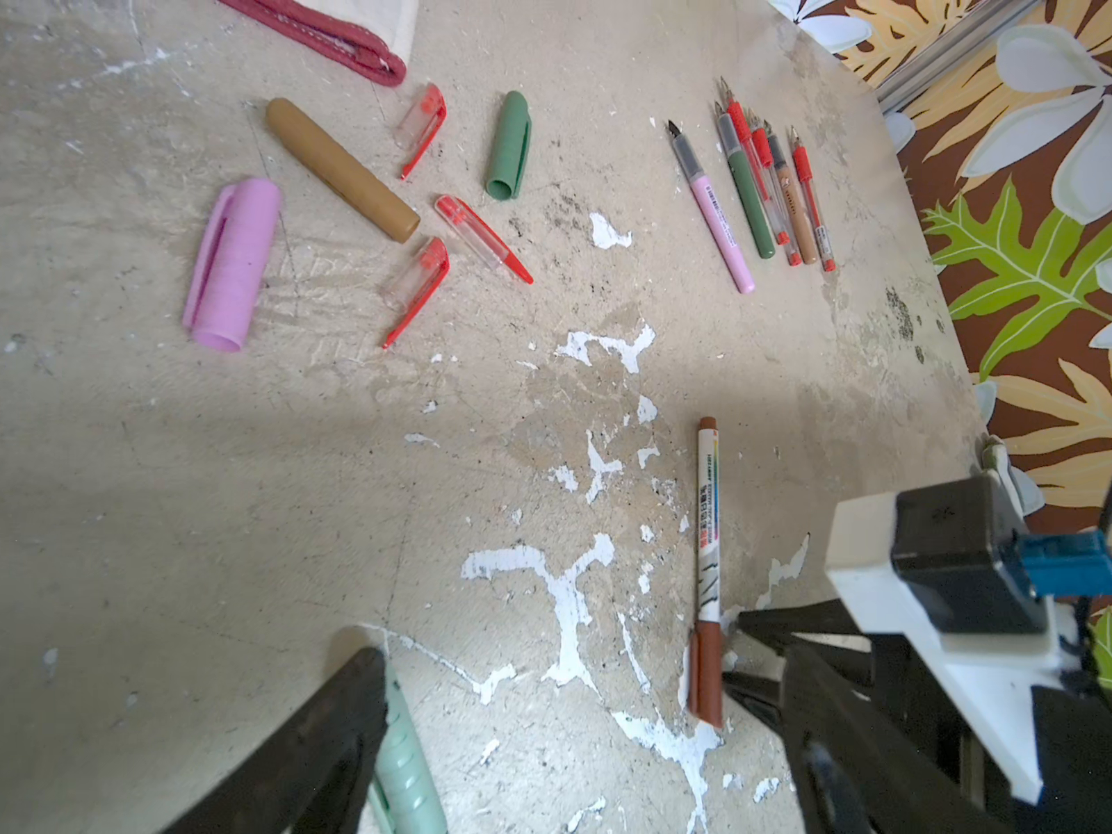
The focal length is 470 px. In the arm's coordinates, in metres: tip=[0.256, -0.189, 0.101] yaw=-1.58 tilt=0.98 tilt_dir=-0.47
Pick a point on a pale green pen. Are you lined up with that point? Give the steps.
Pale green pen: at (408, 764)
Going straight down, the gripper lands at: (441, 647)
Gap right in the picture ≈ -0.011 m
Gap up in the picture ≈ -0.029 m
Picture right, in the arm's axes = (cos(yaw), sin(yaw)) = (cos(-1.58), sin(-1.58)) = (-0.009, -1.000)
Picture up, in the arm's axes = (-sin(yaw), cos(yaw)) = (1.000, -0.009)
Move = gap right · picture right + gap up · picture up = -0.011 · (-0.009, -1.000) + (-0.029) · (1.000, -0.009) = (-0.029, 0.011) m
Target = tip + move = (0.256, -0.189) + (-0.029, 0.011) = (0.227, -0.178) m
Length of the move = √((-0.029)² + 0.011²) = 0.031 m
Lined up (within 0.02 m)? 0.031 ≥ 0.02, so no
